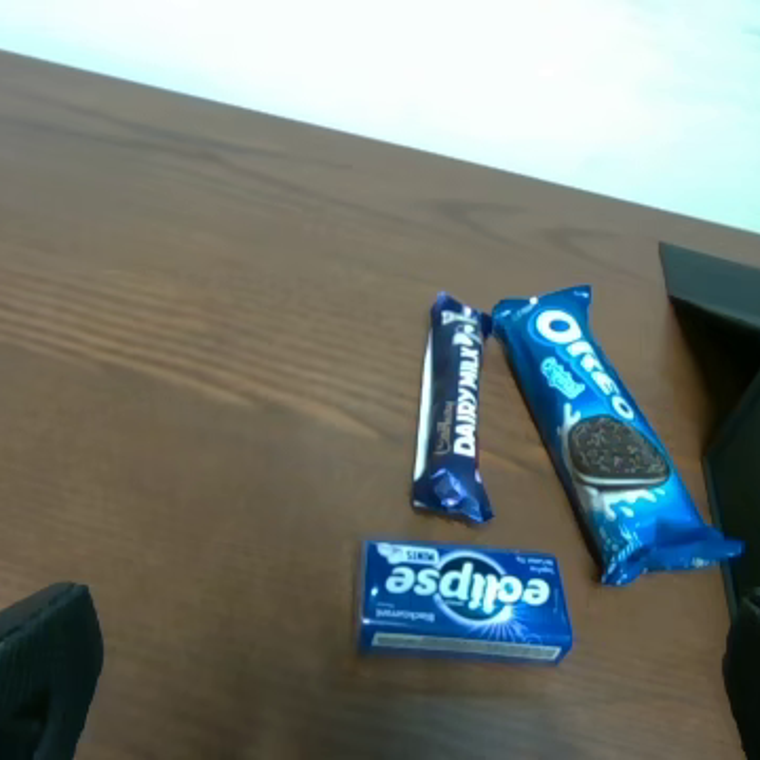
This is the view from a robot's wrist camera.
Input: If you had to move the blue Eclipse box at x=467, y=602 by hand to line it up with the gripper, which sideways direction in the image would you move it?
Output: left
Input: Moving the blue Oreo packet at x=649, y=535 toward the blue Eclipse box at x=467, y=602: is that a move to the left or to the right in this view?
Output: left
